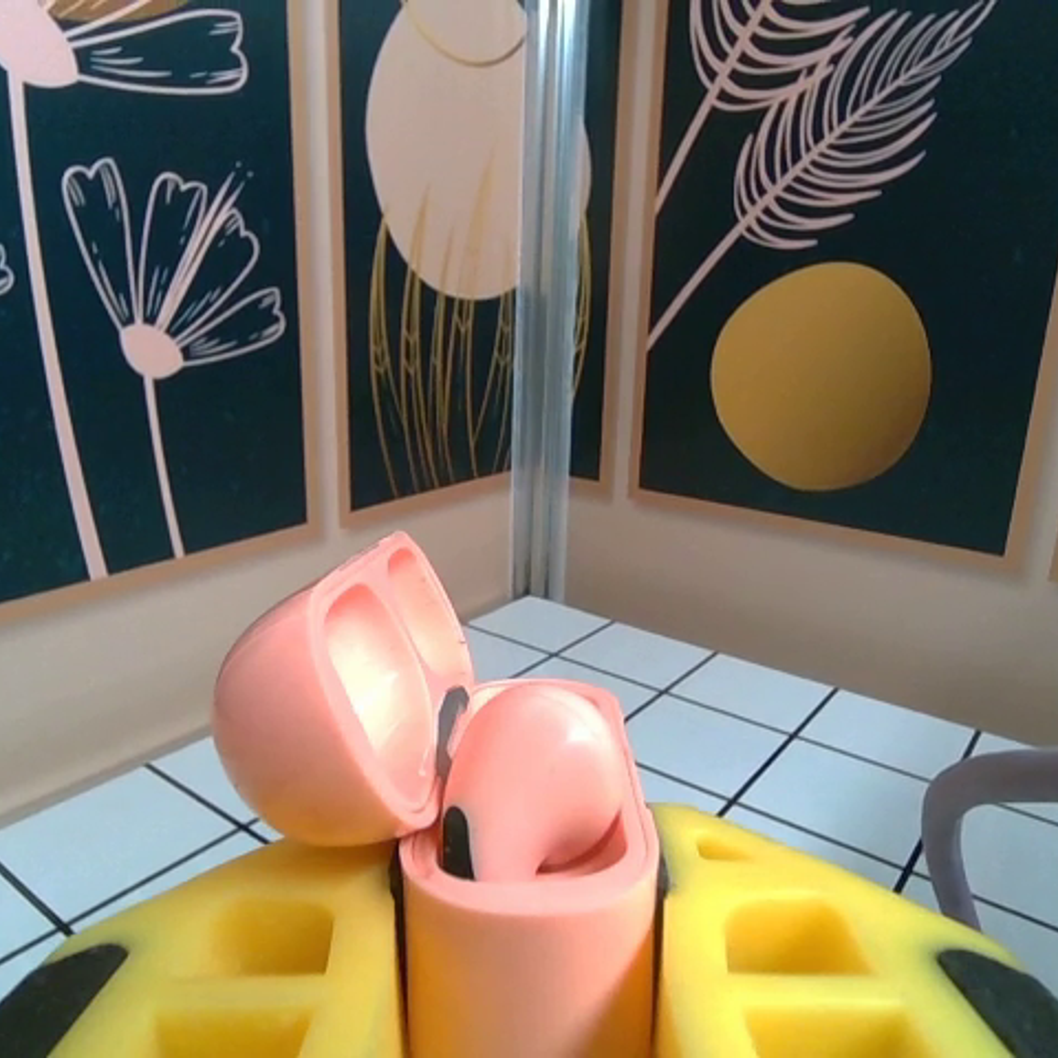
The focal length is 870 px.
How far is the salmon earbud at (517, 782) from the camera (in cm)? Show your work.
Actual size: about 1.5 cm
Edge pixels: (446, 782), (627, 782)
Size in the image = 627 - 446 = 181 px
Distance = focal length * actual size / size in the image = 870 * 1.5 / 181 = 7.2 cm
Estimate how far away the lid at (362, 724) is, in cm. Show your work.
Actual size: about 2.0 cm
Edge pixels: (289, 600), (422, 826)
Size in the image = sqrt((422 - 289)^2 + (826 - 600)^2) = 262 px
Distance = focal length * actual size / size in the image = 870 * 2.0 / 262 = 6.6 cm
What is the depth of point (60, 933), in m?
0.400
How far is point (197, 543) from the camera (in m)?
0.585
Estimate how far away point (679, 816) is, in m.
0.083
